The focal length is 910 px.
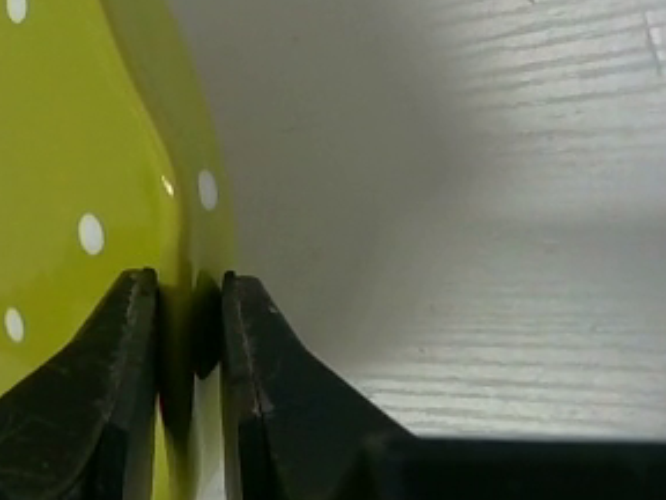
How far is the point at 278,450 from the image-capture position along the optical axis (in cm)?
7.8

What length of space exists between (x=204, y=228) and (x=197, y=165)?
0.034 ft

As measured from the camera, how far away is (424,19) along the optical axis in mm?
222

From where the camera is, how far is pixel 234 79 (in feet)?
0.798

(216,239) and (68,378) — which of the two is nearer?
(68,378)

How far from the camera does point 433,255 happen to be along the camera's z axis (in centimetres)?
23.2

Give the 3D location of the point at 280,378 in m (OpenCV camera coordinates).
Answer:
(-0.006, 0.013, 0.098)

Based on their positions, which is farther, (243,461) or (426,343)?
(426,343)

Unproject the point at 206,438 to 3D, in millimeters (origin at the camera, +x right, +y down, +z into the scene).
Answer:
(-20, 30, 147)

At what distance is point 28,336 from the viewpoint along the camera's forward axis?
0.193m

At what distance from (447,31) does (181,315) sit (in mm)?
116

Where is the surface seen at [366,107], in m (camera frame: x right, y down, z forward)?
(0.008, -0.036, 0.231)

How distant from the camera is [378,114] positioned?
0.756 feet

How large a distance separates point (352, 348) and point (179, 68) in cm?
11.2

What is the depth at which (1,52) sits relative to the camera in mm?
180

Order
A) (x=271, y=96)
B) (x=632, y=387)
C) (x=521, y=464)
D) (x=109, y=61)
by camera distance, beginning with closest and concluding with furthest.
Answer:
(x=521, y=464) < (x=109, y=61) < (x=632, y=387) < (x=271, y=96)

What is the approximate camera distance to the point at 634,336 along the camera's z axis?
0.218 metres

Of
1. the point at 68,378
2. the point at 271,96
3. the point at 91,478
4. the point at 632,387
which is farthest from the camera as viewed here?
the point at 271,96

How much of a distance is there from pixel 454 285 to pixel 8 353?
0.108m

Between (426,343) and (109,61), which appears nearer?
(109,61)

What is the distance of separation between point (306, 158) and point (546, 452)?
0.678 feet

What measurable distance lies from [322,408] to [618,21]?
0.147m

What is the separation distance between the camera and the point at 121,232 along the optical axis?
6.52 inches
